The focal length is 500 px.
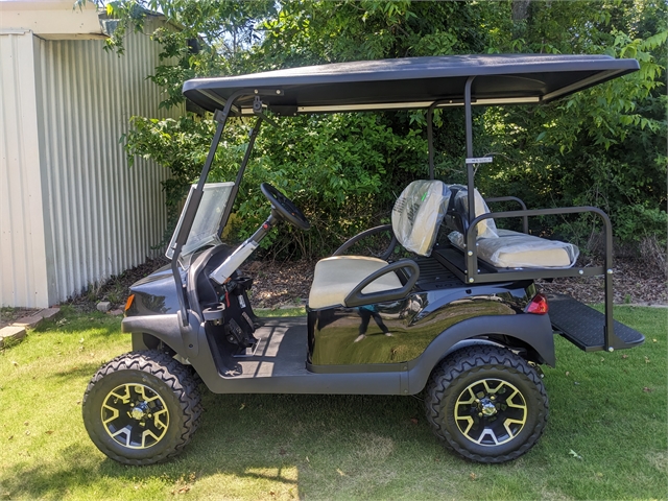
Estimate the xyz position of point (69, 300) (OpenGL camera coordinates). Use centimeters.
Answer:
(-266, -50, -502)

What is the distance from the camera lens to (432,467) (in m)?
2.38

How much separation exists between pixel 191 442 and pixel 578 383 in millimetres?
2372

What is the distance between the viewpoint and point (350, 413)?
2889 mm

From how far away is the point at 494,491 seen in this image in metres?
2.17

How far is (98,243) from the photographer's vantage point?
5492mm

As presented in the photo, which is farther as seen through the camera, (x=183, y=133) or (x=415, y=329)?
(x=183, y=133)

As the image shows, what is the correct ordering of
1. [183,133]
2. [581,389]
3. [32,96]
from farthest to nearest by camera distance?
1. [183,133]
2. [32,96]
3. [581,389]

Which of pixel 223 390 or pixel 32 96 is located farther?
pixel 32 96

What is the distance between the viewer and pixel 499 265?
2.38 metres

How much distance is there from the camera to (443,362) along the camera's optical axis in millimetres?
2465

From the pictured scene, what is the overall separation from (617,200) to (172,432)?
19.9 feet

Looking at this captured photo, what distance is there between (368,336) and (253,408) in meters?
1.03

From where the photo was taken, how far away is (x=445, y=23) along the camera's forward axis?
18.0ft

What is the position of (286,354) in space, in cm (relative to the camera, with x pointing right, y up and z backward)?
(-26, -56, -271)

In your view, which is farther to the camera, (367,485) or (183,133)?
(183,133)

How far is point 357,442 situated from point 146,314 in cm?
125

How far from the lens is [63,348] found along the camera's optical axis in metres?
3.94

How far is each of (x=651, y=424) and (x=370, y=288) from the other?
169 cm

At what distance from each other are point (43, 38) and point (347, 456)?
15.2ft

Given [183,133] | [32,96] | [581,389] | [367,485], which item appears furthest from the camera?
[183,133]

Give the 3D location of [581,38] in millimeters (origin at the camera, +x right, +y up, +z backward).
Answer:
(2643, 2265, -5324)

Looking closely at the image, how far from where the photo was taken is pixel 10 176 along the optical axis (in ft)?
15.1
